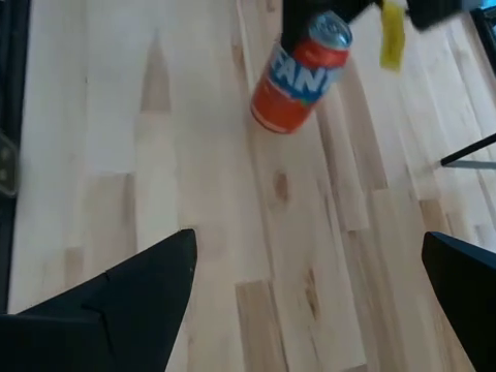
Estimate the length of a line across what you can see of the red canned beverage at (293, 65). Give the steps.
Actual span ≈ 6.0 cm
Endpoints: (274, 51), (326, 90)
Apparent span = √((326 − 274)² + (90 − 51)²) = 65 px
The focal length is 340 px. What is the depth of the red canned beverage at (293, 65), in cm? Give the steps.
Distance from the camera = focal length × actual span ÷ apparent span = 340 × 6.0 ÷ 65 = 31.4 cm
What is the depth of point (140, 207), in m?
0.326
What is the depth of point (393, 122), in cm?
49.2
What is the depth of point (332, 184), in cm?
41.8
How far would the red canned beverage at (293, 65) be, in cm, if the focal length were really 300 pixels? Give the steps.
Distance from the camera = focal length × actual span ÷ apparent span = 300 × 6.0 ÷ 65 = 27.7 cm
